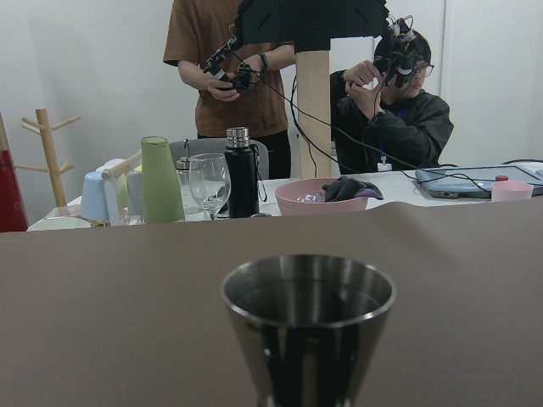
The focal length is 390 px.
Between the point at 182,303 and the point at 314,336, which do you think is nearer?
the point at 314,336

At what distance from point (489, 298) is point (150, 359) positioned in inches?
12.65

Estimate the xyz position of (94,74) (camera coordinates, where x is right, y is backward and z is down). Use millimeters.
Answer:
(-1048, -2328, -779)

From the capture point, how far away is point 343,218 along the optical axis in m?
0.626

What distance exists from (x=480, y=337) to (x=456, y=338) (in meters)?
0.019

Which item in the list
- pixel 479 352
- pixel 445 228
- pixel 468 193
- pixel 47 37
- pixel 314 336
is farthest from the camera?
pixel 47 37

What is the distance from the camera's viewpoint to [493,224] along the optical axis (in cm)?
56.2

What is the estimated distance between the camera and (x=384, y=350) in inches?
12.69

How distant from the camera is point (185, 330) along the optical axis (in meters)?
0.367

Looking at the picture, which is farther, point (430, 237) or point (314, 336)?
point (430, 237)

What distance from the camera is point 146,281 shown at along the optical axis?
1.515 feet

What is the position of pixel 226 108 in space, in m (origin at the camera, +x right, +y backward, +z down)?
(-0.181, -1.558, -0.383)

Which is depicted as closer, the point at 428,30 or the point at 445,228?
the point at 445,228

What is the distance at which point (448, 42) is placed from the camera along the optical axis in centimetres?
240.0

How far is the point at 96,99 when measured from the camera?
2.374m

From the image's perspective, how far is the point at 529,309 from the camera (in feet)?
1.193

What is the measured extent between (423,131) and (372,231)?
1.010m

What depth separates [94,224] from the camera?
0.822 metres

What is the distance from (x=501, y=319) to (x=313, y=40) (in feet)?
3.194

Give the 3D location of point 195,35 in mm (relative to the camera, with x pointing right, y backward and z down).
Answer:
(-301, -1551, -672)

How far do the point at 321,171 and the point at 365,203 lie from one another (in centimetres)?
48.0

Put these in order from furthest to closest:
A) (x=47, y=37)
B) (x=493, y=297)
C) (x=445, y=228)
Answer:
(x=47, y=37), (x=445, y=228), (x=493, y=297)

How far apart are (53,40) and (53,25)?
83mm
